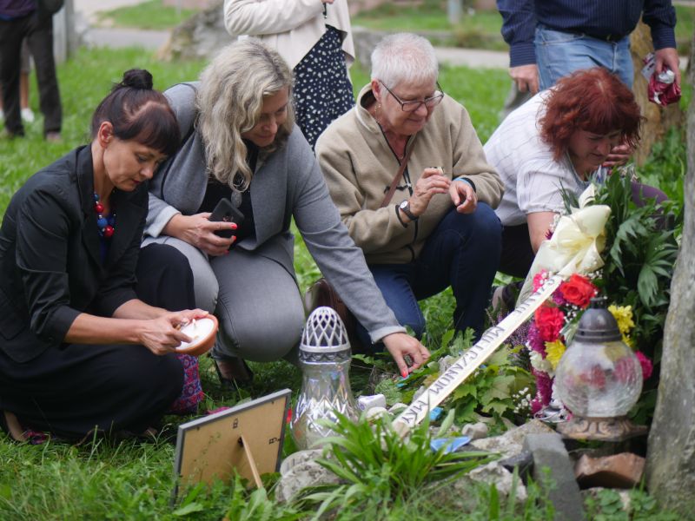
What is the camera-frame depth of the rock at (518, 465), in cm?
265.6
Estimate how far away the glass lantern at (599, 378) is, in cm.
266.2
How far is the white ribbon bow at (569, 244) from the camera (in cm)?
302.0
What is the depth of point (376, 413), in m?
3.076
